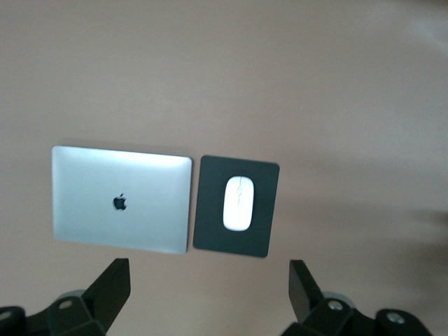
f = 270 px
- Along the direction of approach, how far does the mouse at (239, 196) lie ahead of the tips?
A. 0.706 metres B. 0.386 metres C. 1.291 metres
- B
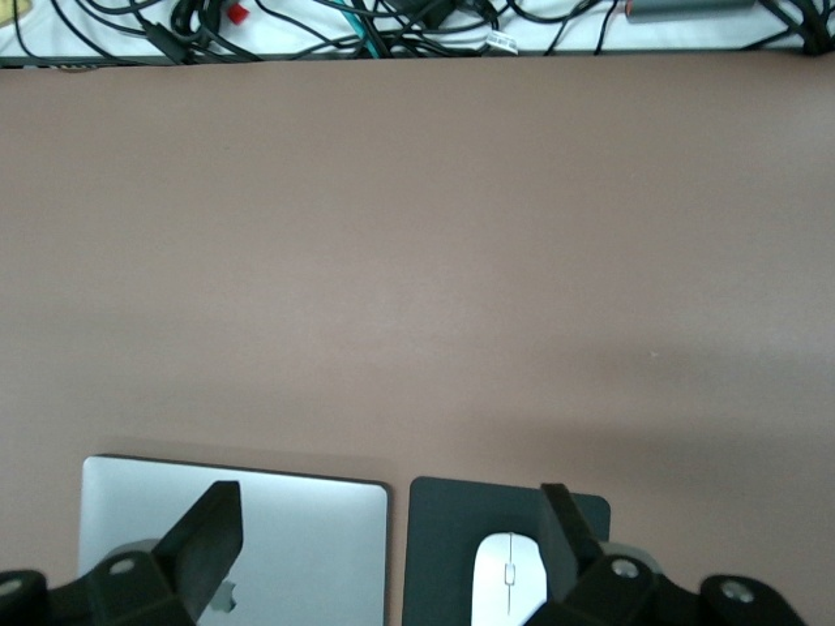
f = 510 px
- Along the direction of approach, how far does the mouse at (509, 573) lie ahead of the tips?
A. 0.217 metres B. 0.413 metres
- A
